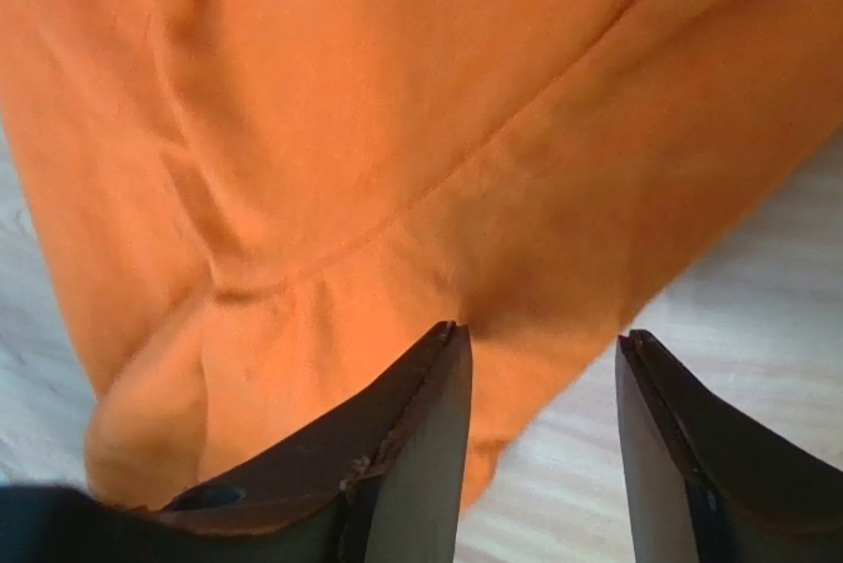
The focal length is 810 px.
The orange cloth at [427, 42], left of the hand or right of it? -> Left
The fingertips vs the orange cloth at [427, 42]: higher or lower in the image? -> Lower
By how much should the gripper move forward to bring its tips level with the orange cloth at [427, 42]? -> ~3.1 cm
